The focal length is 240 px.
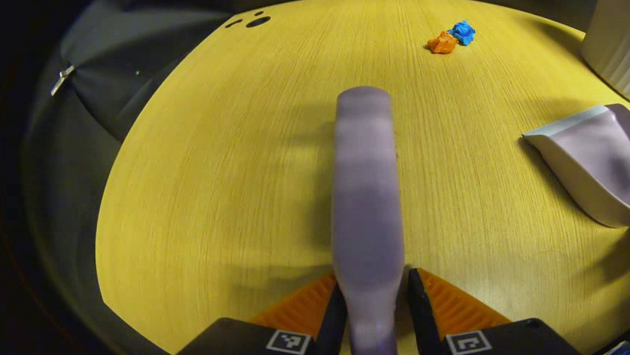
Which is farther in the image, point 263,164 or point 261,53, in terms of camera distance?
point 261,53

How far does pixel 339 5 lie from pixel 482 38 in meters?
0.264

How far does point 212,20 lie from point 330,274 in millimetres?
623

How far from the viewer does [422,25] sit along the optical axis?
25.4 centimetres

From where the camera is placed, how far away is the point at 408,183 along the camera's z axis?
16.2 centimetres

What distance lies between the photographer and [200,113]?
258 millimetres

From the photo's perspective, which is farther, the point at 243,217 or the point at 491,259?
the point at 243,217

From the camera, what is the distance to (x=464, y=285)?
0.118 meters

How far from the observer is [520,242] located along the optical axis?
11.6cm

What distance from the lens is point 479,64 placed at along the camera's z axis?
199mm

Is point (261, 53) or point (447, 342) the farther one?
point (261, 53)

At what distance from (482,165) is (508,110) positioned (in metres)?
0.086

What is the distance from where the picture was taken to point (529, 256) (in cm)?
10.9

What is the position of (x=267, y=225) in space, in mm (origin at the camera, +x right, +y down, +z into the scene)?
(-37, 40, 174)

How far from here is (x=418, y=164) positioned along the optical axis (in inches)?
6.56

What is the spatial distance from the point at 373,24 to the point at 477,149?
26.4 centimetres

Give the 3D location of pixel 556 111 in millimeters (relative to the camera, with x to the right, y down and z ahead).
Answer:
(255, -83, 147)
